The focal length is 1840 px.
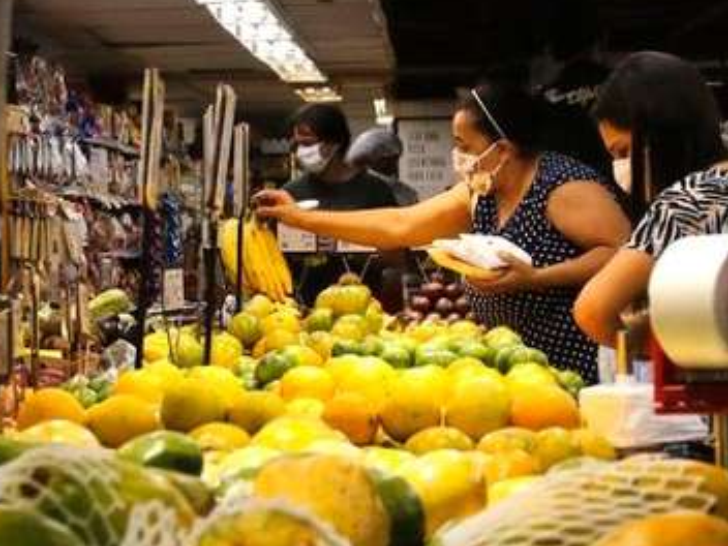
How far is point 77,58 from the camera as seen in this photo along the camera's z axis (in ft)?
47.5

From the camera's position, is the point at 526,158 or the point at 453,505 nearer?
the point at 453,505

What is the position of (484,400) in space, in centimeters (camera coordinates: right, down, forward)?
(21, 22, 317)

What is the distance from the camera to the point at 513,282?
4.50 m

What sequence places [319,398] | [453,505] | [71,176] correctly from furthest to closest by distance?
[71,176], [319,398], [453,505]

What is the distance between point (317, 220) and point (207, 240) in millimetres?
1377

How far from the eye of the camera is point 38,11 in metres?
11.7

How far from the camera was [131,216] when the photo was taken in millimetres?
14658

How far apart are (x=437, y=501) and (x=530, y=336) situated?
2.82m

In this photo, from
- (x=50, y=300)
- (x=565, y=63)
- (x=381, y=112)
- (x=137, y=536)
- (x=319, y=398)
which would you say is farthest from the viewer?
(x=381, y=112)

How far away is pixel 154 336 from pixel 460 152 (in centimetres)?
102

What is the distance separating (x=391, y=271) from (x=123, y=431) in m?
5.31

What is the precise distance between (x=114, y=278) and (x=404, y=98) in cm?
957

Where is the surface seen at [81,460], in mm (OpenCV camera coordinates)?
(-253, 169, 1682)

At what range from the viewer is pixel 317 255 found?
7.97m

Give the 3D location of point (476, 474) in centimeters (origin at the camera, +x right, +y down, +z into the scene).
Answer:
(13, 24, 217)

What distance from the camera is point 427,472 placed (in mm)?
2125

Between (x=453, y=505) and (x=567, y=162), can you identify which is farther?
(x=567, y=162)

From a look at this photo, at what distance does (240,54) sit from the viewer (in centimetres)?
1458

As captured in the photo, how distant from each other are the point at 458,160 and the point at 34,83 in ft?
19.7

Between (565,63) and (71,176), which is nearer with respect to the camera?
(71,176)

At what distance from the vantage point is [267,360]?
3.94 meters

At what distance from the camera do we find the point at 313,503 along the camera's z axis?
66.4 inches
